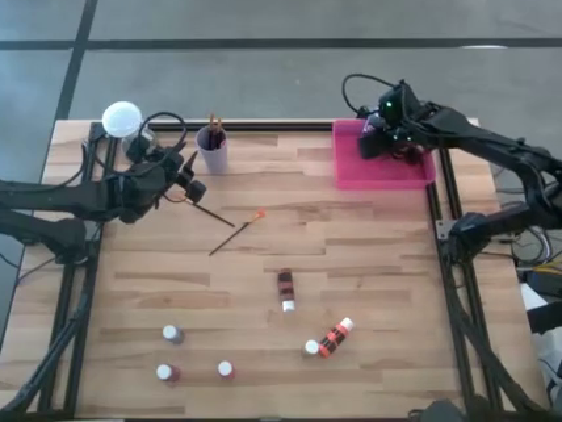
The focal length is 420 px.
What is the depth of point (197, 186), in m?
0.869
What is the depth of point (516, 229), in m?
0.779
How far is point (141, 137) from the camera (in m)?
0.877
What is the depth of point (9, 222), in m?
0.798
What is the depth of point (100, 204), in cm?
77.8
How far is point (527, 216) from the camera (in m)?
0.739
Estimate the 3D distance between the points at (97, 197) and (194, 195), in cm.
19.3
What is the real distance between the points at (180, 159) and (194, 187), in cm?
7.0
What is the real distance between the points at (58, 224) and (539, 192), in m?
0.912
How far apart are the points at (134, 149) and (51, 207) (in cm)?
20.5
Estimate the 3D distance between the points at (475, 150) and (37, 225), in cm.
86.0
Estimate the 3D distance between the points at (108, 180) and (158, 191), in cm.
9.7
